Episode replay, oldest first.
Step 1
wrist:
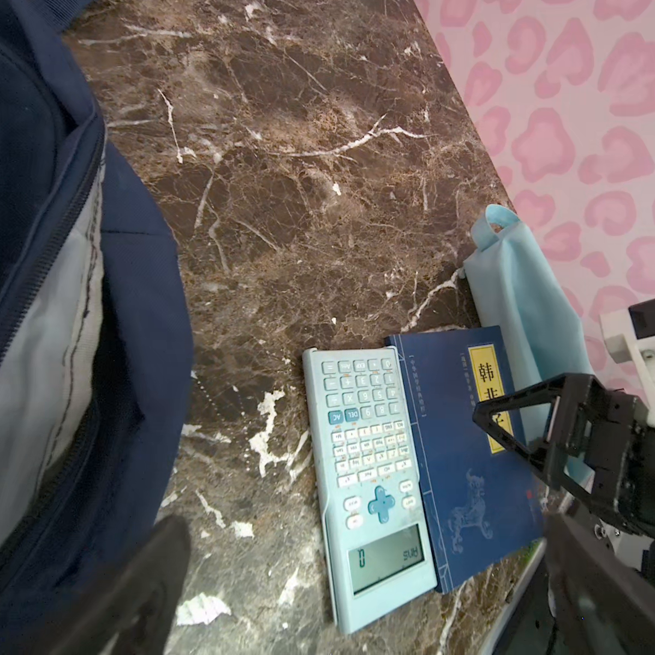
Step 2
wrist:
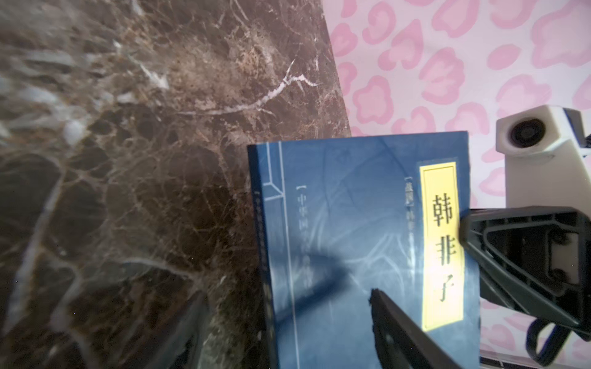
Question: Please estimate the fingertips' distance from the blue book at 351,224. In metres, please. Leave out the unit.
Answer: 0.046

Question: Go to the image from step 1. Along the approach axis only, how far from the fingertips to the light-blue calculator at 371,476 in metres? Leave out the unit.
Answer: 0.122

